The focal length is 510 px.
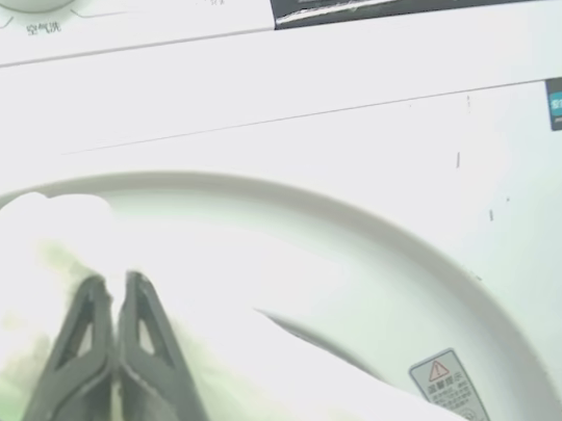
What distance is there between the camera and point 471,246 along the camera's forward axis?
27.8 cm

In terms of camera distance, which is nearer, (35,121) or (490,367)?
(35,121)

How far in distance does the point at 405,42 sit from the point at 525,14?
0.066 metres

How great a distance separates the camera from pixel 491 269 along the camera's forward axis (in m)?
0.282

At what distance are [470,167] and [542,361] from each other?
0.351 ft

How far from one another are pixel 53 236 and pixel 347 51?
0.188 metres

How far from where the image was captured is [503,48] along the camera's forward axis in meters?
0.286

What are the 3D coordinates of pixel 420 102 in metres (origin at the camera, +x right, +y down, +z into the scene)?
(0.060, -0.048, 0.267)

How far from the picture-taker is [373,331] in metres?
0.278

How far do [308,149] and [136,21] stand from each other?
93mm

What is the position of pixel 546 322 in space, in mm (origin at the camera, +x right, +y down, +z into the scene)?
(128, 57, 297)

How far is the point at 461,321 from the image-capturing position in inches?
11.61

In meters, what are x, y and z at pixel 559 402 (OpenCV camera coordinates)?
(0.140, 0.100, 0.304)

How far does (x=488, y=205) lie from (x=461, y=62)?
6.8 cm

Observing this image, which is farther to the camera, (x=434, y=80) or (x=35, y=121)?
(x=434, y=80)

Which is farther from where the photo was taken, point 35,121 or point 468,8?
point 468,8

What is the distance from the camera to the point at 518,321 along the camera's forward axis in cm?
29.0

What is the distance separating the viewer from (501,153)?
284 millimetres

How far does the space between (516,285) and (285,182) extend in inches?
5.12

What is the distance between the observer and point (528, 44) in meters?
0.292

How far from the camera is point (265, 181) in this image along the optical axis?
9.27 inches
